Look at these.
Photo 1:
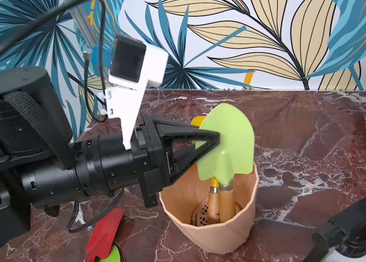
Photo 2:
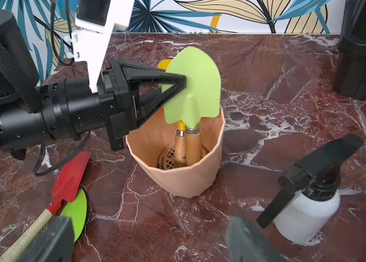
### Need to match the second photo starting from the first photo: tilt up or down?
down

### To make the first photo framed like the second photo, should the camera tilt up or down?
down

